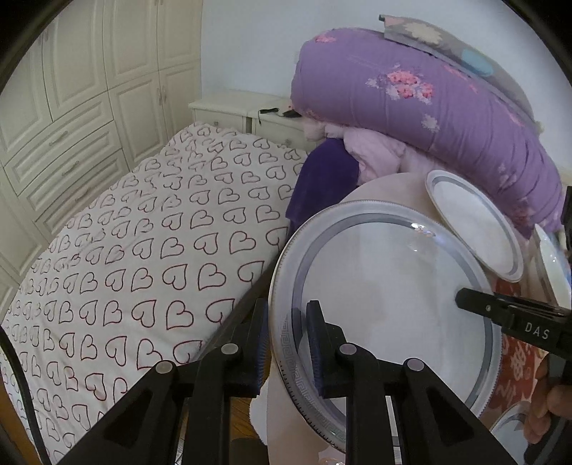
**Question:** I'm wondering how far pixel x=150, y=298 is from pixel x=171, y=77. Measure in cm.
**Answer:** 143.7 centimeters

**Question:** dist pixel x=100, y=266 to pixel x=341, y=64? Measure in cm.
**Answer:** 84.0 centimeters

**Question:** quick q: pixel x=202, y=277 under 90 centimeters from the cam? Return a boolean.
**Answer:** true

**Question:** Tell me which of pixel x=100, y=266 and pixel x=341, y=64 is more distant from the lens.
**Answer:** pixel x=100, y=266

**Question:** Report the depth value at pixel x=260, y=190. Measure in cm.
**Answer:** 75.9 centimeters

**Question:** i need the depth for pixel x=212, y=431
Measure in cm.
**Answer:** 4.0 centimeters

